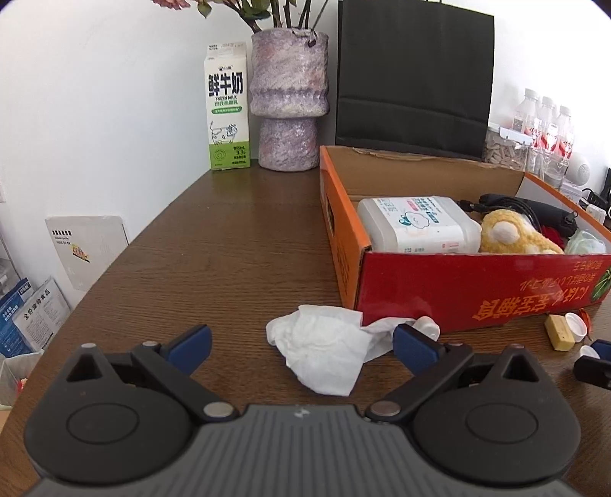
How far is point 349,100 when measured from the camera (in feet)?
1.297

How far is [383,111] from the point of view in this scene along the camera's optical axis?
15.67 inches

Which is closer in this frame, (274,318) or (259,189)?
(274,318)

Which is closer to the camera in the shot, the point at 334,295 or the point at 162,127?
the point at 334,295

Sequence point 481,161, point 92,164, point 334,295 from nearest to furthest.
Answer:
point 334,295, point 481,161, point 92,164

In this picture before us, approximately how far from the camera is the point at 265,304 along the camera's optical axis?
8.29 inches

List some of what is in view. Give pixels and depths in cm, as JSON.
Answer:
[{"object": "crumpled white tissue", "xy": [325, 344], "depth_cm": 14.4}, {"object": "black paper bag", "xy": [414, 77], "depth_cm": 35.9}, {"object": "milk carton", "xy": [227, 107], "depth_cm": 42.8}, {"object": "red cardboard box", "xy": [477, 291], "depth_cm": 15.5}, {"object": "purple vase", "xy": [289, 99], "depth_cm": 38.9}]

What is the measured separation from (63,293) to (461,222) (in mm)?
1436

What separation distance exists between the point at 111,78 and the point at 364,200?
68.6 cm

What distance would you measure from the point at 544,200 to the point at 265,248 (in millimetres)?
395

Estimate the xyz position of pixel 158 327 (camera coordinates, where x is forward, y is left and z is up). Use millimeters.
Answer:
(186, 106, -52)

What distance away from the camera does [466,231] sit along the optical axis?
0.611ft

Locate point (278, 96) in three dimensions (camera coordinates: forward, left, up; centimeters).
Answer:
(38.8, 3.7, 24.5)

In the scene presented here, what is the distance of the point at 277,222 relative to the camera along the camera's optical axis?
1.052ft

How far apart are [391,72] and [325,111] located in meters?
0.128

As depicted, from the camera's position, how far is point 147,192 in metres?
0.637

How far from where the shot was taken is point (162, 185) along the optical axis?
24.57 inches

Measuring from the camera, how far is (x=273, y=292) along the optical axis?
0.731 ft
